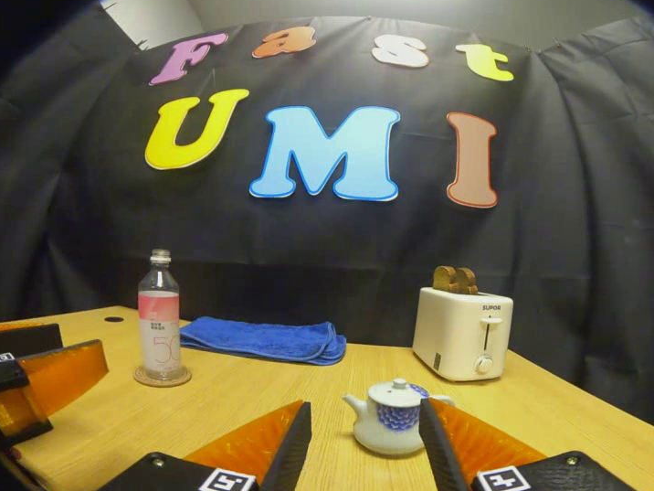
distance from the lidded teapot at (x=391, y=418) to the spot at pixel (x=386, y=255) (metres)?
0.440 m.

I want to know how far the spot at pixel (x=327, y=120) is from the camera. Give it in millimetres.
672 mm.

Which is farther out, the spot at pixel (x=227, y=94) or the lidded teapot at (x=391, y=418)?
The spot at pixel (x=227, y=94).

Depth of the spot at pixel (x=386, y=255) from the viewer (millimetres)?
615 mm.

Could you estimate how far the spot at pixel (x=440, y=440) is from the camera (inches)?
3.2 in.

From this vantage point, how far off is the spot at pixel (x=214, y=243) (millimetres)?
660 mm.

